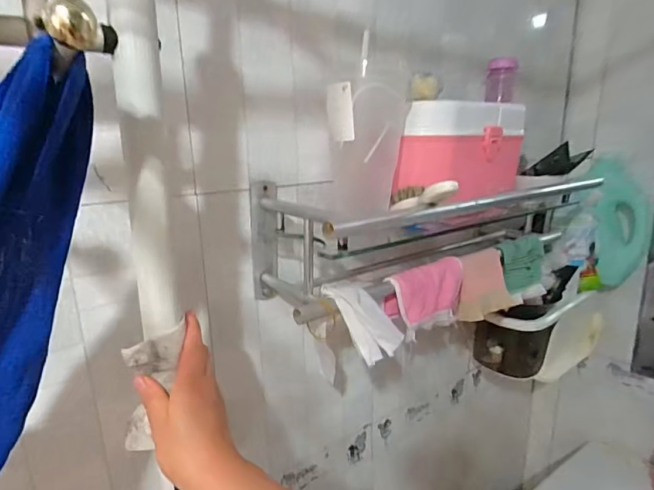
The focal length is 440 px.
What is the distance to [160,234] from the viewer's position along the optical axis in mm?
343

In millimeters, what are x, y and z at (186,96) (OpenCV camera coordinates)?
(-161, -168, 498)

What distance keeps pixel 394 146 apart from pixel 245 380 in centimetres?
36.9

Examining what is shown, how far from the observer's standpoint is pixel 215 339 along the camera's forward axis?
1.832 feet

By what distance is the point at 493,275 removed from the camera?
68.6 cm

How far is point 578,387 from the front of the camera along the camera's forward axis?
107.1cm

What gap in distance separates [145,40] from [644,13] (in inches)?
38.86

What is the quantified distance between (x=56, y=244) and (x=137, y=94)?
0.12 metres

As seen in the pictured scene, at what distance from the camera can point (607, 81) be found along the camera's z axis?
39.57 inches

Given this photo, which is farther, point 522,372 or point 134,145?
point 522,372

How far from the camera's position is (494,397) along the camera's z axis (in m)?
1.07

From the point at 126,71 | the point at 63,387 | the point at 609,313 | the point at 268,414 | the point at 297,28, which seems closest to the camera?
the point at 126,71

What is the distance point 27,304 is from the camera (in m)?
0.27

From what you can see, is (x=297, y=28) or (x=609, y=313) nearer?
(x=297, y=28)

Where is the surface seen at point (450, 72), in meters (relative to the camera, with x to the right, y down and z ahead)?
(0.210, -0.295, 0.797)

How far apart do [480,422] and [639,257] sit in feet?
1.67

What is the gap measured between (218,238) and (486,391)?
30.93 inches

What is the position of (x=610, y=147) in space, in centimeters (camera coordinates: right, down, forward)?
(58.7, -20.0, 97.9)

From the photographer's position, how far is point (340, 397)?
2.371 ft

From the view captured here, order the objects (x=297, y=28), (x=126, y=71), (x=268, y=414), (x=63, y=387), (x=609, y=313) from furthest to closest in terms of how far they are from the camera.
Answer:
1. (x=609, y=313)
2. (x=268, y=414)
3. (x=297, y=28)
4. (x=63, y=387)
5. (x=126, y=71)

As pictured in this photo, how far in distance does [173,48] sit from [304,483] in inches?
26.05

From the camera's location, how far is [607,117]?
3.271ft

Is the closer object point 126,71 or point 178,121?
point 126,71
